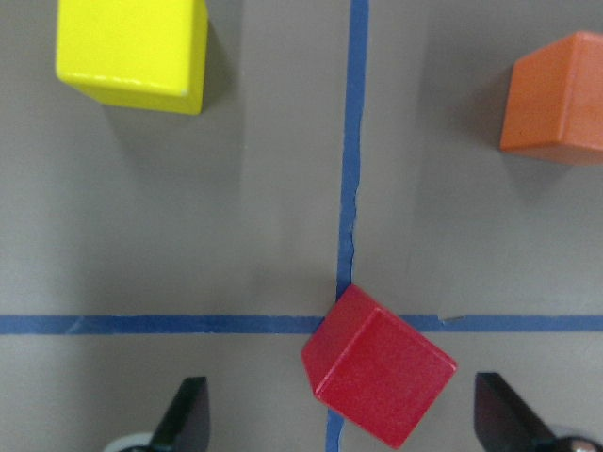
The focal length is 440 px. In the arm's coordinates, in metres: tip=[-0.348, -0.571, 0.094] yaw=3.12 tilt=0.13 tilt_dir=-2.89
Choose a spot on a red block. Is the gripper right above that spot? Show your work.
Red block: pixel (373, 367)
Going straight down, the gripper lands at: (304, 314)
Gap right in the picture ~ 0.027 m
Gap up in the picture ~ -0.015 m
Picture right, in the arm's axes = (cos(yaw), sin(yaw)) = (cos(3.12), sin(3.12)) = (-1.000, 0.022)
Picture up, in the arm's axes = (-sin(yaw), cos(yaw)) = (-0.022, -1.000)
Move = gap right * picture right + gap up * picture up = 0.027 * (-1.000, 0.022) + (-0.015) * (-0.022, -1.000) = (-0.027, 0.016) m
Target = tip + move = (-0.348, -0.571) + (-0.027, 0.016) = (-0.375, -0.555) m
Length of the move = sqrt((-0.027)**2 + 0.016**2) = 0.031 m
Lined up (within 0.02 m)? 0.031 >= 0.02, so no
